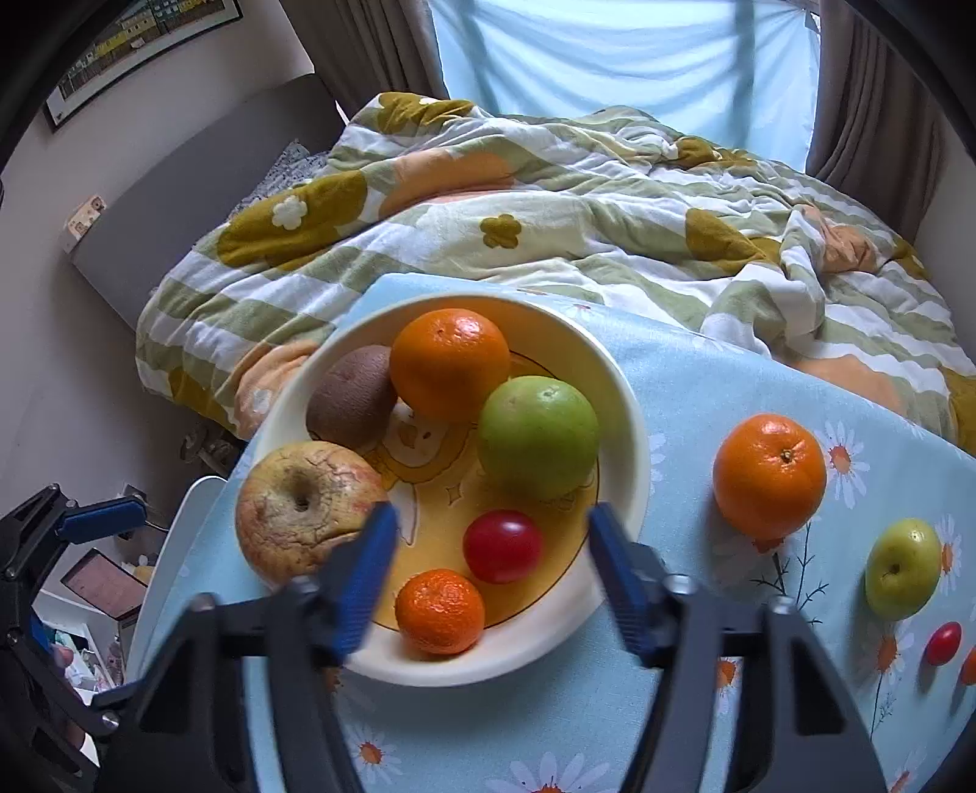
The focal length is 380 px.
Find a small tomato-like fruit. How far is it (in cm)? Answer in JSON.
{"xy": [502, 546], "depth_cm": 13.6}
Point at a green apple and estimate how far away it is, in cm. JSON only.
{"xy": [538, 437], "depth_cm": 13.9}
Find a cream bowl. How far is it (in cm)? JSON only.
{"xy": [635, 440], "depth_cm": 14.6}
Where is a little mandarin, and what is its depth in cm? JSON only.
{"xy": [440, 612], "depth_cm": 12.5}
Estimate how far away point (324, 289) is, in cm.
56.7
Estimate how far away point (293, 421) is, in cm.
19.9
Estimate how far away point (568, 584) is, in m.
0.140
